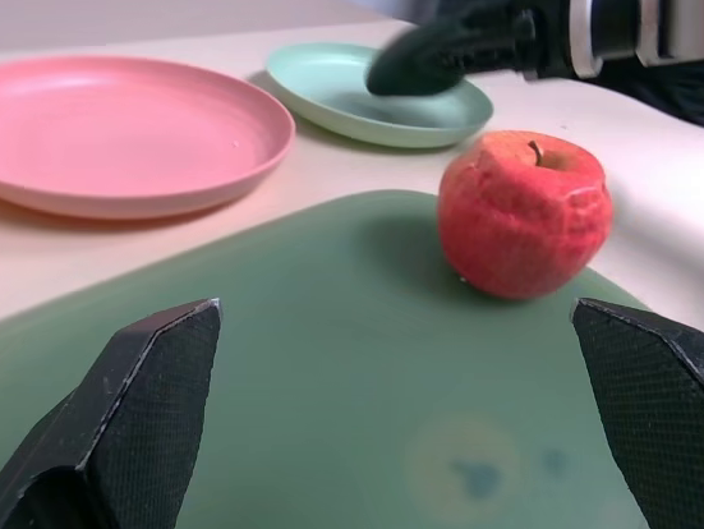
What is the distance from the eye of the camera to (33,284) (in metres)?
0.205

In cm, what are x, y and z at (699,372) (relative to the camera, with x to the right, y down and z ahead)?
(4.7, 1.5, 6.8)

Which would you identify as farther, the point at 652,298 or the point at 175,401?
the point at 652,298

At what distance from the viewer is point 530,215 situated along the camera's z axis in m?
0.202

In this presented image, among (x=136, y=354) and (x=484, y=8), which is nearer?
(x=136, y=354)

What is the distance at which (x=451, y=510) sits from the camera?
15.4cm

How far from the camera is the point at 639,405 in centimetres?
7.7

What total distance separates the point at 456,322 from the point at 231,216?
0.129 metres

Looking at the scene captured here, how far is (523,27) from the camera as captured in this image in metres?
0.284

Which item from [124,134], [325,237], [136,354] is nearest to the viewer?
[136,354]

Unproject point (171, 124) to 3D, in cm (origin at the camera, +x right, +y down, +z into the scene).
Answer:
(-11.8, -9.2, 33.2)

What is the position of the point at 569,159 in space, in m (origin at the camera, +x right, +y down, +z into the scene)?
(0.095, -0.046, 0.221)

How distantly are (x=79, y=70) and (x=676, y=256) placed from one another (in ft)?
1.338

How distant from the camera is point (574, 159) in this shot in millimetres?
221

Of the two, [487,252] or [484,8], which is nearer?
[487,252]

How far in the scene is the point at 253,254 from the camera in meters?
0.242

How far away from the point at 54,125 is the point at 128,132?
42mm

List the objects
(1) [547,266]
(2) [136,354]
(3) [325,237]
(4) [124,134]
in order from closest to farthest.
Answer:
(2) [136,354]
(1) [547,266]
(3) [325,237]
(4) [124,134]

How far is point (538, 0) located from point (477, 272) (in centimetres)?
16.3

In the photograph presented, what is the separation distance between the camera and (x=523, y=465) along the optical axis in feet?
0.558

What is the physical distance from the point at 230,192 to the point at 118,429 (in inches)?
8.16

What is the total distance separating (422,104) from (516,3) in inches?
6.01

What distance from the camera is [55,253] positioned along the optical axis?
222 millimetres
